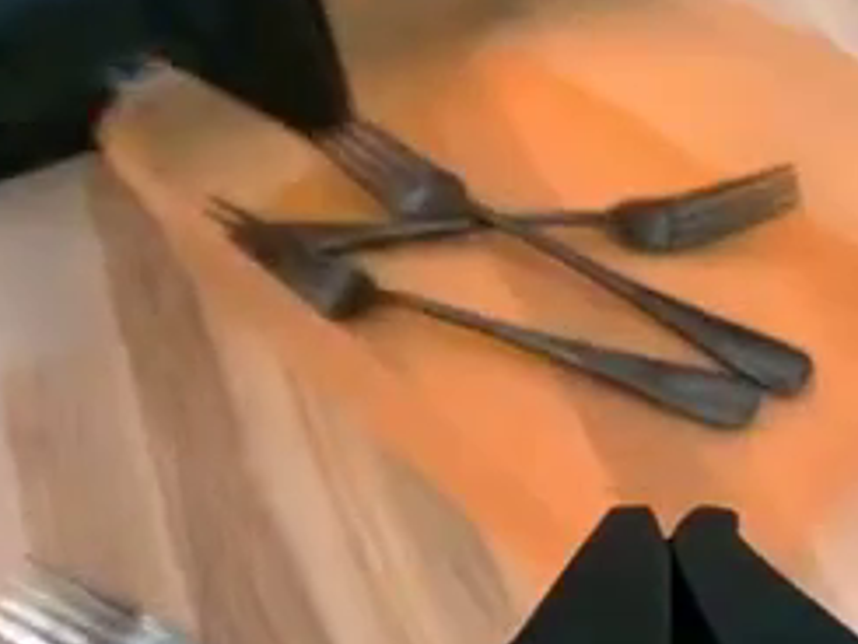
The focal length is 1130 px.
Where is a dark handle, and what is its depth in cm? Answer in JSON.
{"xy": [688, 390], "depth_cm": 37.3}
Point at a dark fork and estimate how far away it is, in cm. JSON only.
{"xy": [337, 288], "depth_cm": 40.4}
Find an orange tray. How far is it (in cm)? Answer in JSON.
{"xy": [555, 61], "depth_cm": 47.9}
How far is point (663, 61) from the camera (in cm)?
47.1
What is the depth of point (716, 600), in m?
0.082
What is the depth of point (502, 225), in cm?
41.9
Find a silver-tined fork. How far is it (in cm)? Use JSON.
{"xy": [50, 617], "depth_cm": 33.7}
